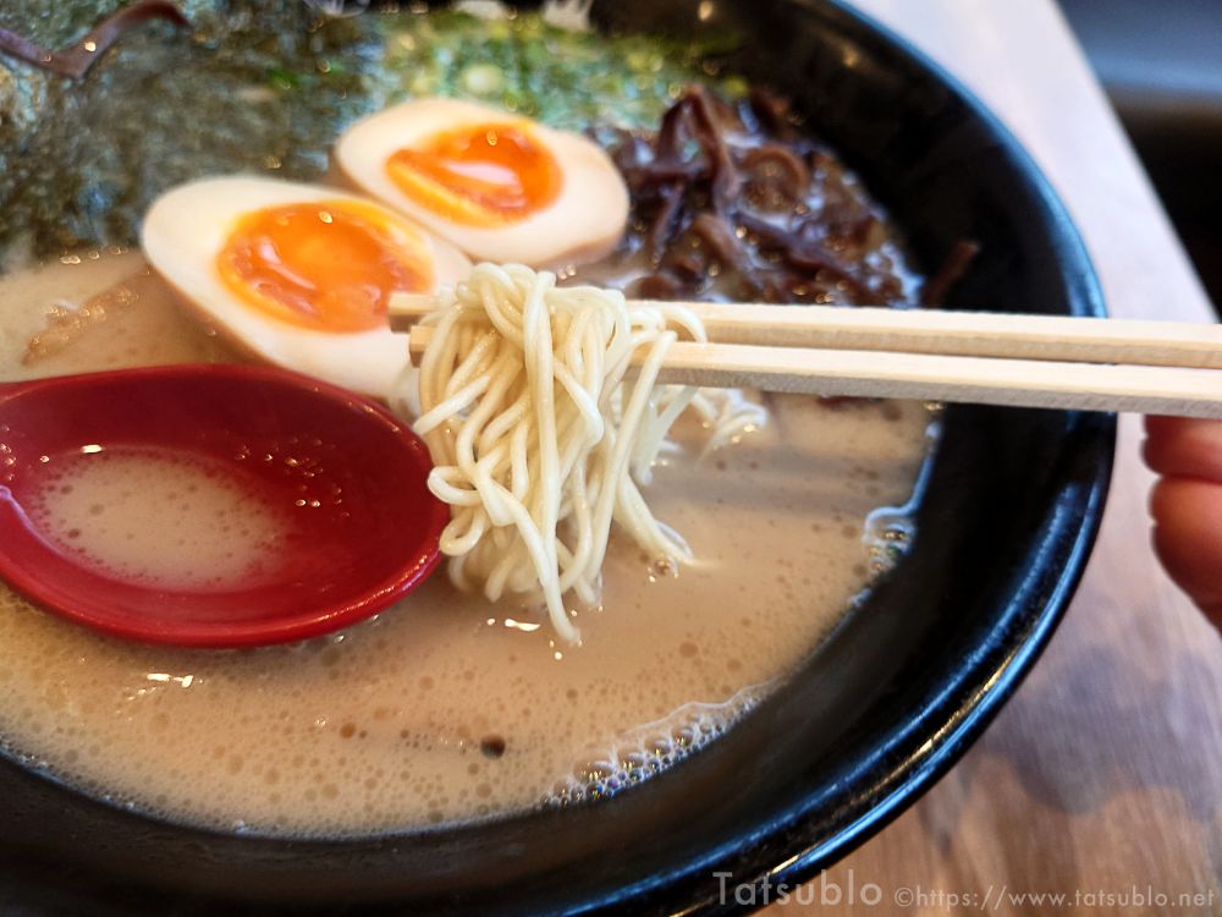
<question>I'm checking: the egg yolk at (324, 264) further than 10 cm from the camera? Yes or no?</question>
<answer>yes</answer>
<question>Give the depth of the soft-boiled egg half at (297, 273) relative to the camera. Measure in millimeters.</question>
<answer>179 mm</answer>
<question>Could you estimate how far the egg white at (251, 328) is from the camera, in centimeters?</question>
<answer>17.2 cm</answer>
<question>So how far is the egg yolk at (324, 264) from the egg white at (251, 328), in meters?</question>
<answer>0.017 m</answer>
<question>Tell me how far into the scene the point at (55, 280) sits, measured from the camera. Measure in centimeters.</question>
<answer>18.8 cm</answer>
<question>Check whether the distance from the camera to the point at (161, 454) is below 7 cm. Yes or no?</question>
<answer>no</answer>
